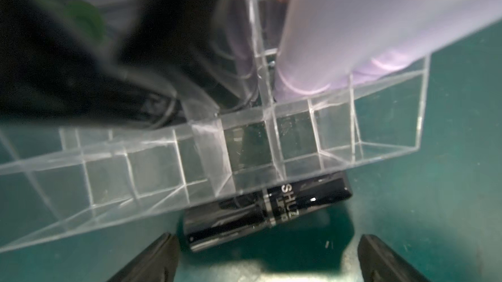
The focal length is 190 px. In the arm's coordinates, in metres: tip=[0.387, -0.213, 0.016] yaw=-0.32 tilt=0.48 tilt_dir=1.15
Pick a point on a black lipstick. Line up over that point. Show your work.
Black lipstick: pixel (264, 208)
Where the gripper would land: (268, 240)
Gap right in the picture ≈ -0.003 m
Gap up in the picture ≈ 0.021 m
Picture right, in the arm's axes = (cos(yaw), sin(yaw)) = (cos(-0.32), sin(-0.32)) = (0.949, -0.315)
Picture up, in the arm's axes = (-sin(yaw), cos(yaw)) = (0.315, 0.949)
Move = gap right * picture right + gap up * picture up = -0.003 * (0.949, -0.315) + 0.021 * (0.315, 0.949) = (0.004, 0.021) m
New position = tip + move = (0.387, -0.213) + (0.004, 0.021) = (0.391, -0.192) m
Distance to move = sqrt(0.004^2 + 0.021^2) = 0.021 m
Lined up already (within 0.02 m)? 0.021 >= 0.02, so no
